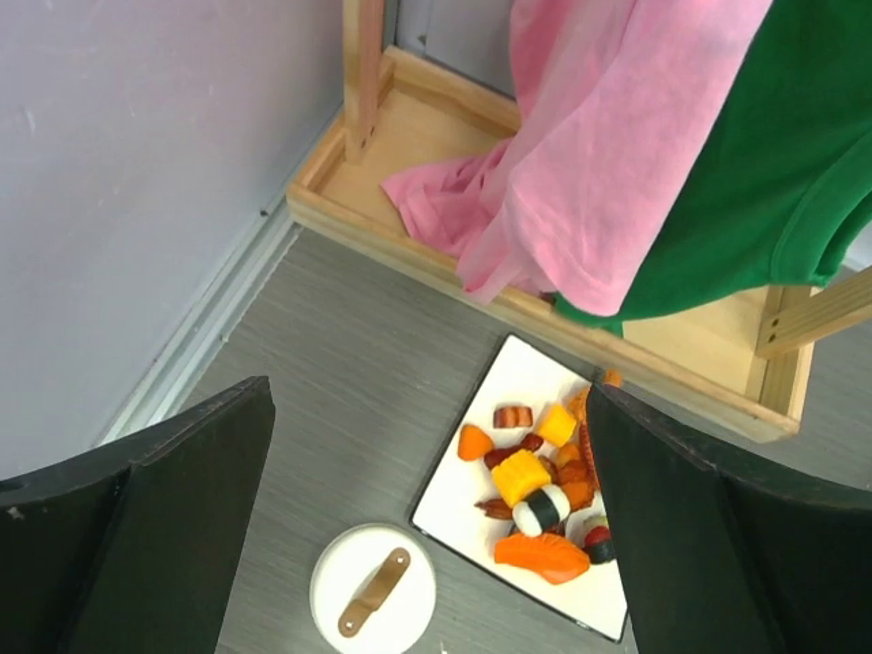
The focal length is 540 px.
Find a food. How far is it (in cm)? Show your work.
Pixel: (547, 555)
Edge pixels: (502, 539), (585, 570)
Span in pixels = sqrt((585 - 502)**2 + (570 - 539)**2) = 89 px
Actual span ~ 7.7 cm
Depth = focal length * actual span / span in pixels = 540 * 7.7 / 89 = 46.7 cm
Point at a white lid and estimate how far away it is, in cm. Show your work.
Pixel: (352, 559)
Edge pixels: (311, 589), (435, 589)
Span in pixels = 435 - 311 = 124 px
Actual span ~ 10.5 cm
Depth = focal length * actual span / span in pixels = 540 * 10.5 / 124 = 45.7 cm
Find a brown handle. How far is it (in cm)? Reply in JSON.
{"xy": [368, 602], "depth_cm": 42.9}
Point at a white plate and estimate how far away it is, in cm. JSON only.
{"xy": [527, 378], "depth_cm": 54.4}
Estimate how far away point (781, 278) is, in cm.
31.2
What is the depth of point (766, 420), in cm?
52.8
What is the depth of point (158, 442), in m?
0.094
